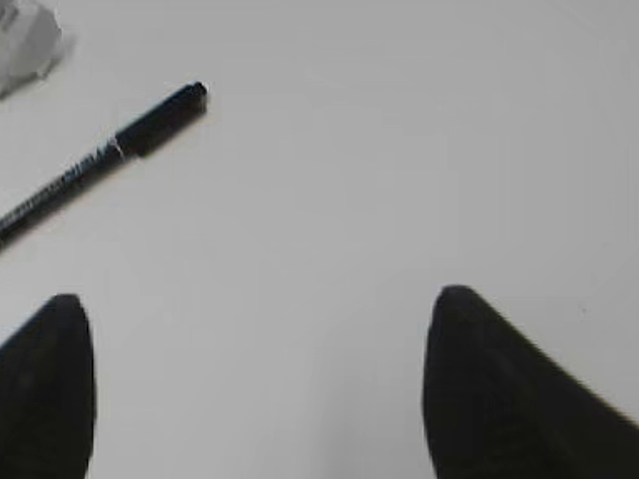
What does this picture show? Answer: It shows a black capped pen or marker lying on a plain white surface, with two dark gripper fingers at the bottom of the view.
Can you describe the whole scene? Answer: A mostly empty white surface fills the view, with a black capped pen or marker lying at an angle on the left side. Part of a crumpled-looking whitish-grey object is visible in the top left corner. Two dark, blurry gripper fingers reach in from the bottom left and bottom right.
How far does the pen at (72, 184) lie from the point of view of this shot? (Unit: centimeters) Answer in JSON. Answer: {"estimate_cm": 34.1}
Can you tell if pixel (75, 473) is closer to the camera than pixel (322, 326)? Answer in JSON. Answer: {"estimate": true}
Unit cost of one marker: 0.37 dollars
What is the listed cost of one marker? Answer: One marker costs 0.37 dollars.
